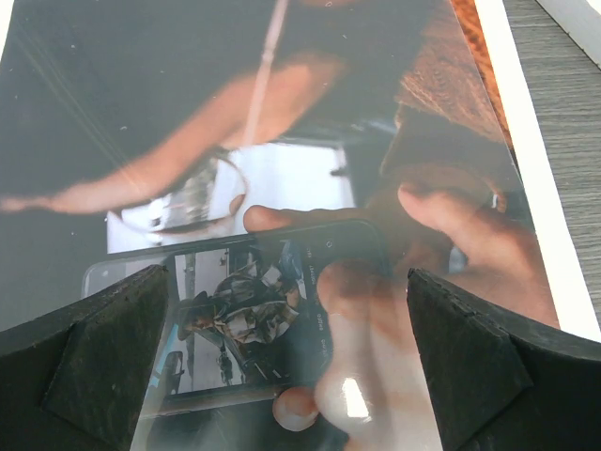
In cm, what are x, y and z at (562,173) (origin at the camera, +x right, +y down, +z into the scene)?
(13.3, -2.6, 20.6)

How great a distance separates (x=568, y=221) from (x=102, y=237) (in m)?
0.222

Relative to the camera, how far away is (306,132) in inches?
8.16

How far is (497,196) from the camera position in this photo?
197mm

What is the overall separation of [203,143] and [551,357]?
17.5cm

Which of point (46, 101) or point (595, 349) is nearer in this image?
point (595, 349)

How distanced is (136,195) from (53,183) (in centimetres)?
4.2

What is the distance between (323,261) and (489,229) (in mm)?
80

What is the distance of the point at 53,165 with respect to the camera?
0.646ft

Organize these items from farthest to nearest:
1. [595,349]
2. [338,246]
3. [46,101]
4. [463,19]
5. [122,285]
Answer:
1. [463,19]
2. [46,101]
3. [338,246]
4. [122,285]
5. [595,349]

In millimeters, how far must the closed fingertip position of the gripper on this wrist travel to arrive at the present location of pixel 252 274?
36

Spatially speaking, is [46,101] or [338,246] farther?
[46,101]

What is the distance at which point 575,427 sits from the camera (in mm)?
63

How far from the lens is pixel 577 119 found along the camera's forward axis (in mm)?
218

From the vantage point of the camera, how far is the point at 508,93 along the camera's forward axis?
0.720ft

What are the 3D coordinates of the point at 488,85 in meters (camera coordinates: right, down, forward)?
(0.102, -0.076, 0.221)

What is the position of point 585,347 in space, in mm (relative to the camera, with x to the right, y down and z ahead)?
(55, 23, 78)

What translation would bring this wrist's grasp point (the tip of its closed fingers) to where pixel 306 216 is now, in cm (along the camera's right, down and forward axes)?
(0.8, -2.3, 4.2)

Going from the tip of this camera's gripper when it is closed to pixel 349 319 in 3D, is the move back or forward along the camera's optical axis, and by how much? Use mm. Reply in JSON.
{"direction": "forward", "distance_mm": 26}

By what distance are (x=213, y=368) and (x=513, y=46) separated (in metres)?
0.233

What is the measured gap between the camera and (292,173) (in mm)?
199

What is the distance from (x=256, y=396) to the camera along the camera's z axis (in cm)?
16.3

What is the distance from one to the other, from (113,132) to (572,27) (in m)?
0.262

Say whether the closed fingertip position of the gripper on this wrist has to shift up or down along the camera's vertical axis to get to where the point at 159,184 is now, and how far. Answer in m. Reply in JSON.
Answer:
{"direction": "up", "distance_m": 0.039}

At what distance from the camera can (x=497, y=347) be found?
86 millimetres

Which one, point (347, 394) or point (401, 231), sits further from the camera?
point (401, 231)

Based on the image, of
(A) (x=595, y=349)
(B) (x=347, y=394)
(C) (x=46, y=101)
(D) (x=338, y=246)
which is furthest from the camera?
(C) (x=46, y=101)
